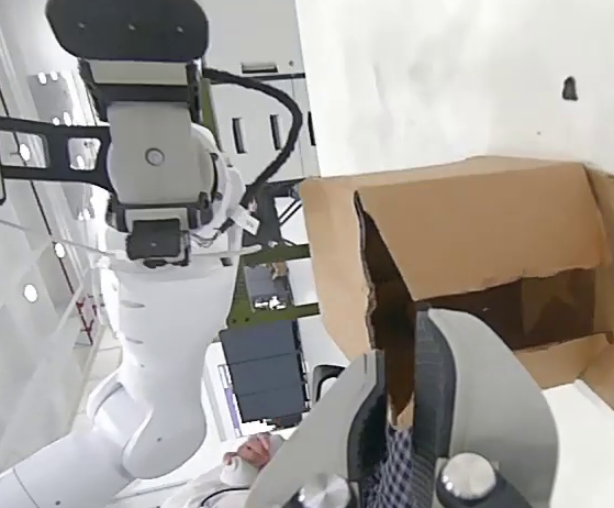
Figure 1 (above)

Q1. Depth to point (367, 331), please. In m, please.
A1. 0.159 metres.

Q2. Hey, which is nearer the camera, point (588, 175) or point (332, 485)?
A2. Point (332, 485).

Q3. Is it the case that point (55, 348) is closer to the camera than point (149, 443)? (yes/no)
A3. No.

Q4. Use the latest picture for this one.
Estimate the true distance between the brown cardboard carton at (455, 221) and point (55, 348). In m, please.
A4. 6.952 metres.

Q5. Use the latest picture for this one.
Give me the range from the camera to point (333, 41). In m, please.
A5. 0.479 metres.

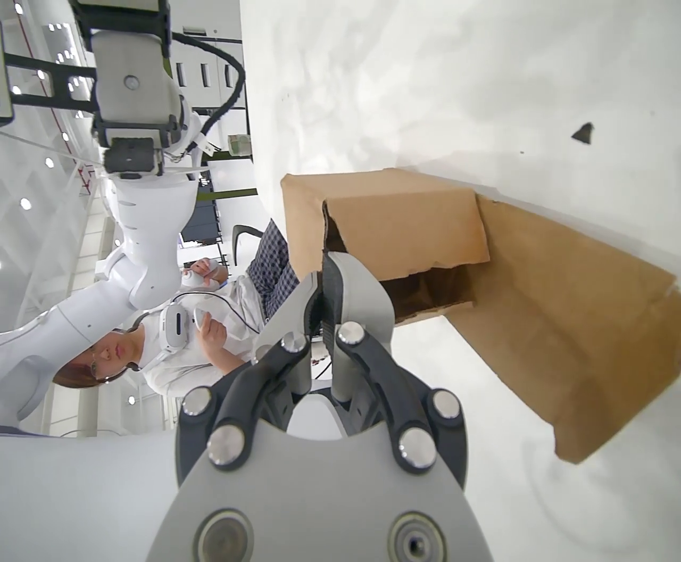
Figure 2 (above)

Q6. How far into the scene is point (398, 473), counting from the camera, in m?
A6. 0.051 metres.

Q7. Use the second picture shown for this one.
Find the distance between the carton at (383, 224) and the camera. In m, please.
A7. 0.116 metres.

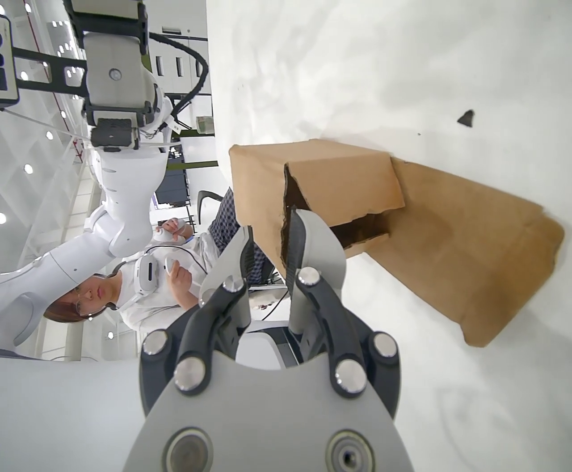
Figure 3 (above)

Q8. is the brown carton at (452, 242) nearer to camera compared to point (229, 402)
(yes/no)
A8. No.

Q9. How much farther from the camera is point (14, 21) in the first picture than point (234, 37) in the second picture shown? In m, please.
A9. 5.403 metres.

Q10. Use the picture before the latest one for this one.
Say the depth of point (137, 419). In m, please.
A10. 3.491 metres.

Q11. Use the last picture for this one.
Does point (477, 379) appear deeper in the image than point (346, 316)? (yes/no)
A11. Yes.

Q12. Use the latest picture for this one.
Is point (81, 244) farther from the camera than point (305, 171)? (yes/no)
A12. Yes.

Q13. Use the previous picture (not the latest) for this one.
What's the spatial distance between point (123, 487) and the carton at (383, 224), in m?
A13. 0.424 metres.

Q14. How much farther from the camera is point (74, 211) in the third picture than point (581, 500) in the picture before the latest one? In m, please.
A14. 4.425 metres.

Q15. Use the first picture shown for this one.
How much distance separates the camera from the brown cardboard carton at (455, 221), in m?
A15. 0.138 metres.

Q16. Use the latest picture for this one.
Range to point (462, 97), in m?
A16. 0.092 metres.

